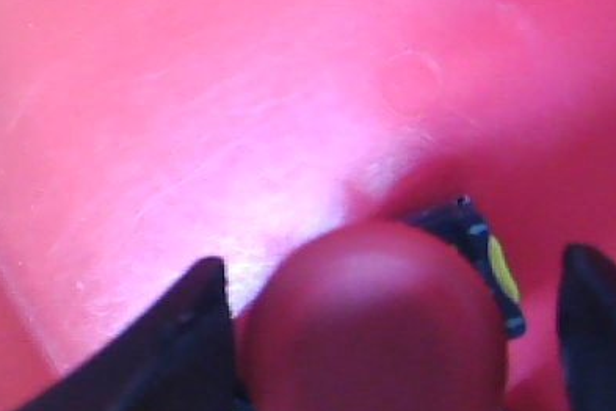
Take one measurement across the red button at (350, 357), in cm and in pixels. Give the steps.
Real span ≈ 3.8 cm
Edges: (239, 357), (507, 357)
Span in the image = 507 − 239 = 268 px
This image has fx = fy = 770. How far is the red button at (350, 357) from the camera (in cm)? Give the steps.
Distance = focal length × real span ÷ span in the image = 770 × 3.8 ÷ 268 = 10.9 cm
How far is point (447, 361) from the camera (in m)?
0.10
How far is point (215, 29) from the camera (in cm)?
19.3
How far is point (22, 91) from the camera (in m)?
0.20
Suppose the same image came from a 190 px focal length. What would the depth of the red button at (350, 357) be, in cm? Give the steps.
Distance = focal length × real span ÷ span in the image = 190 × 3.8 ÷ 268 = 2.7 cm
